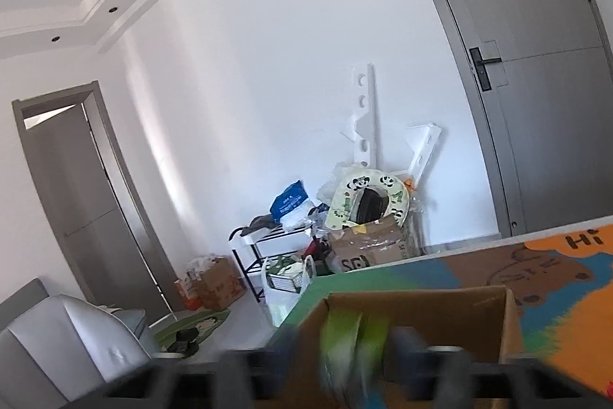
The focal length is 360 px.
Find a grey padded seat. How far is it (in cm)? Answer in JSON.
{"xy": [66, 347], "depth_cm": 60.1}
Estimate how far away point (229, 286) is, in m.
2.41
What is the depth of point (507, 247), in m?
0.47
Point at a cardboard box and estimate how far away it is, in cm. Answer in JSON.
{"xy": [218, 285], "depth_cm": 234.9}
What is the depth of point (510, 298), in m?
0.21
